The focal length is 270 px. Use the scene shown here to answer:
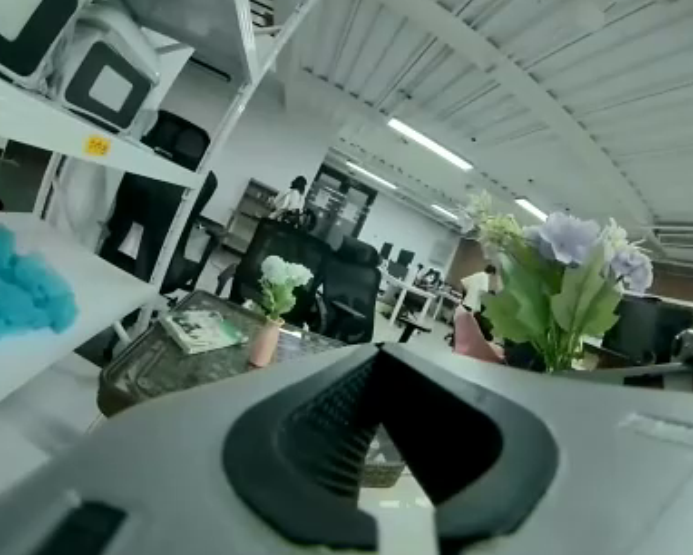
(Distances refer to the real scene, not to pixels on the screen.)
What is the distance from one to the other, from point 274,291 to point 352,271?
122.1 centimetres

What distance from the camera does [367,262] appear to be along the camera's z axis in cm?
199.2

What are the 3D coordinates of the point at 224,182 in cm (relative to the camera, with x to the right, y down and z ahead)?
(-212.0, -154.1, 431.0)

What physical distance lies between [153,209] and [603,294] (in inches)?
58.70

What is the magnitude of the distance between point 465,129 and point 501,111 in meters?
0.681

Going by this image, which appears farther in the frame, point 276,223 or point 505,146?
point 505,146

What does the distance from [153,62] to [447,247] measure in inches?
194.44

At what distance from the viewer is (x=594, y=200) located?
2.816 metres

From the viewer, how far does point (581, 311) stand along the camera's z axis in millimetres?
166

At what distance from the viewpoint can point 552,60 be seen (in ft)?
4.370

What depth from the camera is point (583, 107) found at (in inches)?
62.98

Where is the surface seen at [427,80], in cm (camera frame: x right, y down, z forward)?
(83.0, -204.2, 230.4)

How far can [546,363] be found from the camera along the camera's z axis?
18.8 cm

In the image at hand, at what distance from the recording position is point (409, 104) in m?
2.901

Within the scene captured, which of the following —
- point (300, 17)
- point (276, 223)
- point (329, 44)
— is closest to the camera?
point (300, 17)

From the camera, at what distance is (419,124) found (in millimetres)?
3266

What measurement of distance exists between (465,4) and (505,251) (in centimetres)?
227.5

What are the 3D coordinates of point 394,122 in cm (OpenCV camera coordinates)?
(52.5, -172.8, 270.3)

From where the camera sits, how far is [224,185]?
4.325 m

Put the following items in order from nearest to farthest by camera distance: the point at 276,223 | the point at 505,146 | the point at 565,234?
the point at 565,234 < the point at 276,223 < the point at 505,146

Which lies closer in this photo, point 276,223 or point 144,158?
point 144,158

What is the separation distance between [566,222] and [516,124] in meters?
3.084
